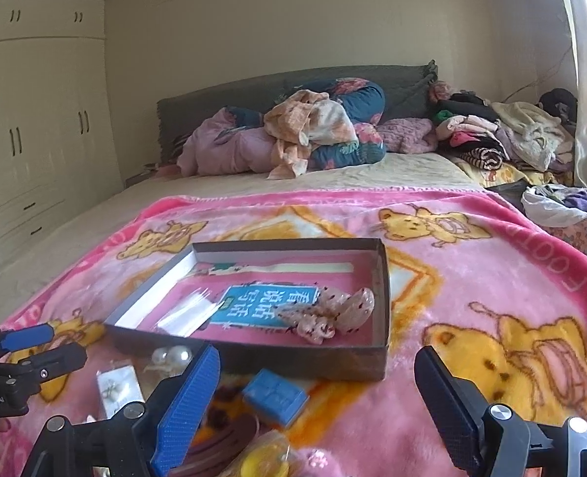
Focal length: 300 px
What's the distance between pixel (95, 82) and pixel (410, 459) in millimetres?
Answer:
As the crow flies, pixel (95, 82) to pixel (410, 459) is 3404 mm.
How far away from the viewer does the blue box sit in millimetres?
Answer:
The blue box is at a depth of 201 mm.
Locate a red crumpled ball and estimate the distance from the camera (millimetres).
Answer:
The camera can't see the red crumpled ball from here.
